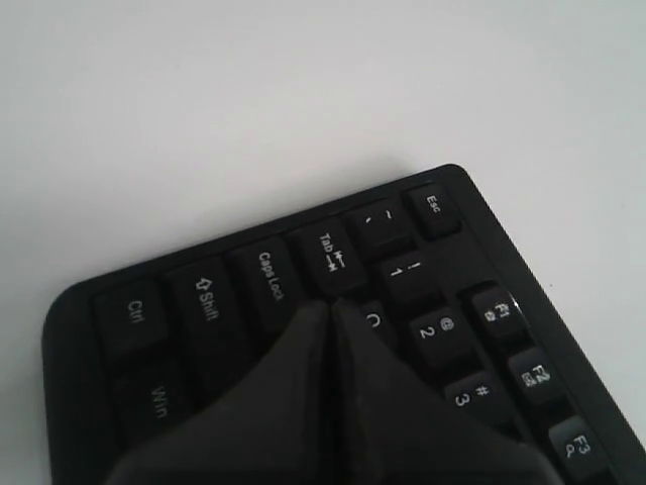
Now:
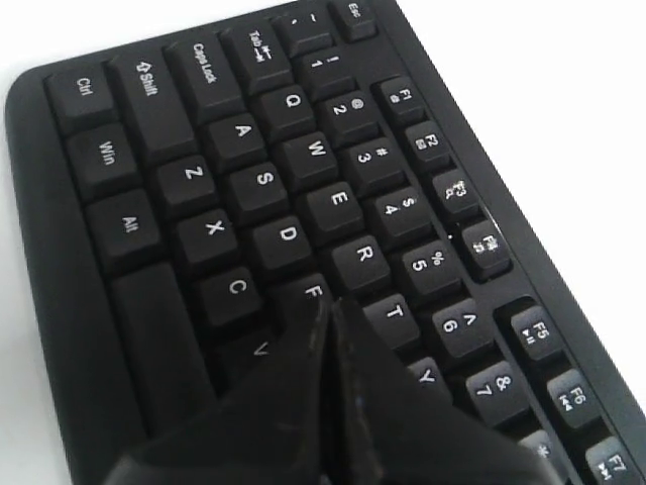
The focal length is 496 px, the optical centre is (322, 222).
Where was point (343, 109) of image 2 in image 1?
[430, 330]
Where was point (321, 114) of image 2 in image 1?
[404, 336]
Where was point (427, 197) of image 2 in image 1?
[539, 449]
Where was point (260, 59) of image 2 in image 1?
[333, 268]
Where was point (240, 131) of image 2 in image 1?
hidden
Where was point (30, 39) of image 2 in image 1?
[75, 233]
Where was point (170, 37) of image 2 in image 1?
[231, 239]
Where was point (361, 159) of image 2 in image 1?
[457, 399]
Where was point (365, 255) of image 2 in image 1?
out of view
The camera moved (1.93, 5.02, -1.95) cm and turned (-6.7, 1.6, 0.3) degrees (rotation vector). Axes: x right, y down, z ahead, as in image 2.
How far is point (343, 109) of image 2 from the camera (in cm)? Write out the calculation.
Match in image 1: (430, 330)
Lens distortion: small
With the camera's turn undone = (430, 330) rotated by (6.7, -1.6, -0.3) degrees = (414, 270)
Disparity in y = 270 - 109 = 161 px
Pixels from centre = 270 - 222 = 48 px
Depth = (focal length × move down - pixels from centre × move ahead) / disparity = (496 × 5.02 - 48 × (-1.95)) / 161 = (2489.92 - (-93.6)) / 161 = 2583.52 / 161 = 16.0 cm
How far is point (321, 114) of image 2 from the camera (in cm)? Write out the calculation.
Match in image 1: (404, 336)
Lens distortion: small
With the camera's turn undone = (404, 336) rotated by (6.7, -1.6, -0.3) degrees = (389, 276)
Disparity in y = 276 - 114 = 162 px
Pixels from centre = 276 - 222 = 54 px
Depth = (focal length × move down - pixels from centre × move ahead) / disparity = (496 × 5.02 - 54 × (-1.95)) / 162 = (2489.92 - (-105.3)) / 162 = 2595.22 / 162 = 16.0 cm
